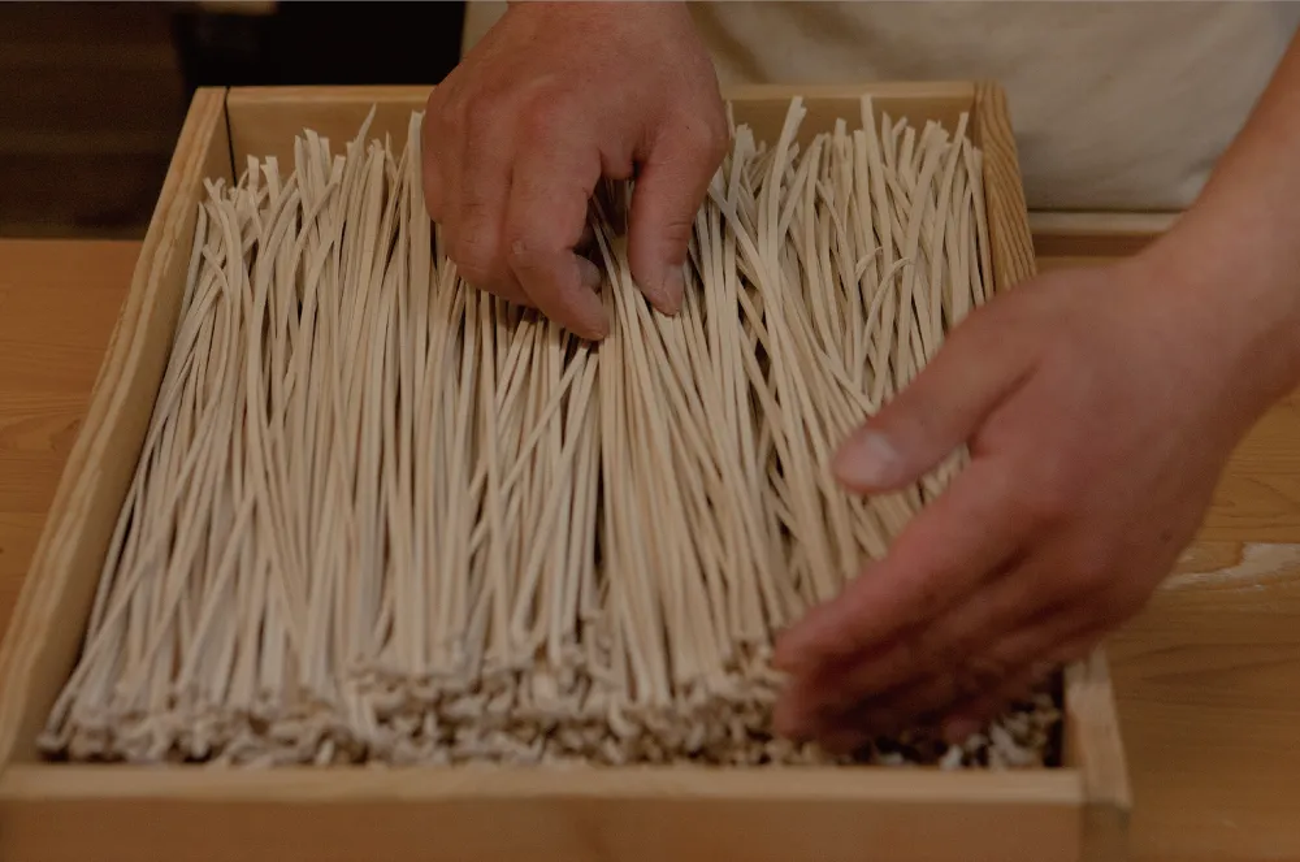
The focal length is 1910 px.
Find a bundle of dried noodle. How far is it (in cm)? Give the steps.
Position in the image: (518, 475)
Edge pixels: (96, 615), (986, 295)
Apparent size = √((986 - 96)² + (615 - 295)²) = 946 px
Real size ≈ 31.0 cm
Depth = focal length × real size / apparent size = 1910 × 31.0 / 946 = 62.6 cm
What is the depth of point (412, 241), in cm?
70.9
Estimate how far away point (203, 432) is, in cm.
64.9
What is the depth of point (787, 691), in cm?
54.8
